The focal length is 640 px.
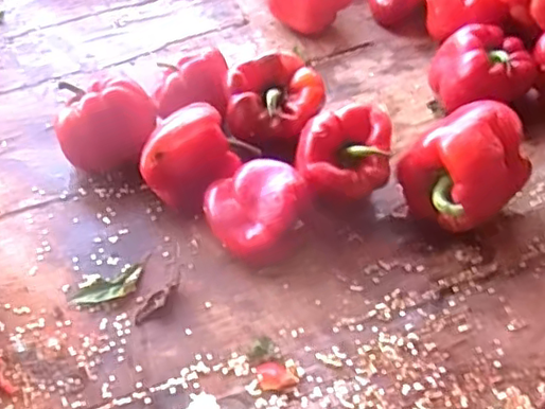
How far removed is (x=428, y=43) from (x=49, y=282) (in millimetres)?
554

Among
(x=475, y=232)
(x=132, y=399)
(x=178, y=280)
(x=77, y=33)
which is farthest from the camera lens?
(x=77, y=33)

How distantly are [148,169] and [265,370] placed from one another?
0.716ft

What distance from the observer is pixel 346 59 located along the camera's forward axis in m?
0.804

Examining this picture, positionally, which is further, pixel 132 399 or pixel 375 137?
pixel 375 137

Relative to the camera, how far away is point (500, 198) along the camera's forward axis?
23.63 inches

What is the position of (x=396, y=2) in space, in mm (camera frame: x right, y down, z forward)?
(151, -253, 842)

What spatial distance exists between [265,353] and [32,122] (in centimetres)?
38.3

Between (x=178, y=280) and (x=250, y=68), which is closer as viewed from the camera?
(x=178, y=280)

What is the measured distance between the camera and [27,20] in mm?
845

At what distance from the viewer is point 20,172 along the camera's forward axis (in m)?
0.649

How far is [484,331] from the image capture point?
1.831 feet

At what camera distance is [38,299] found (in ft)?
1.800

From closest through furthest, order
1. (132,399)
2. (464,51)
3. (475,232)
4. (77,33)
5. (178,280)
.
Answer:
(132,399), (178,280), (475,232), (464,51), (77,33)

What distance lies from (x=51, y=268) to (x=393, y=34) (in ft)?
1.750

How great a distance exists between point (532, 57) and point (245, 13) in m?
0.355

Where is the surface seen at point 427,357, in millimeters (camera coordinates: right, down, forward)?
(122, 123, 540)

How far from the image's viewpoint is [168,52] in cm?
80.7

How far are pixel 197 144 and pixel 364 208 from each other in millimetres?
171

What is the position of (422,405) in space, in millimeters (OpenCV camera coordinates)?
(112, 154, 512)

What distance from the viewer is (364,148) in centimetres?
59.5

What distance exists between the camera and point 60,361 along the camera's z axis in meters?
0.508

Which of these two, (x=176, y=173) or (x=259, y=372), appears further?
(x=176, y=173)
